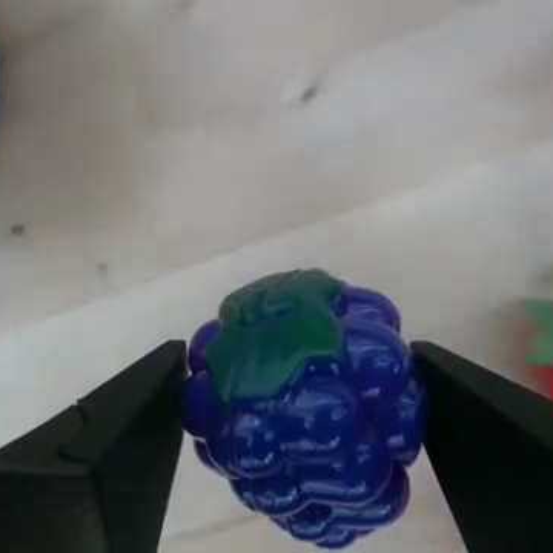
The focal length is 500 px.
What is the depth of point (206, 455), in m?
0.089
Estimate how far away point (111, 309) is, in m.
0.176
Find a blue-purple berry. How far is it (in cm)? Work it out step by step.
Location: (300, 407)
Edges: (183, 408), (423, 408)
Span in the image = 423 − 183 = 240 px
Actual span ≈ 4.2 cm
Depth = focal length × actual span / span in the image = 500 × 4.2 / 240 = 8.8 cm
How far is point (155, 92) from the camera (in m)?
0.166
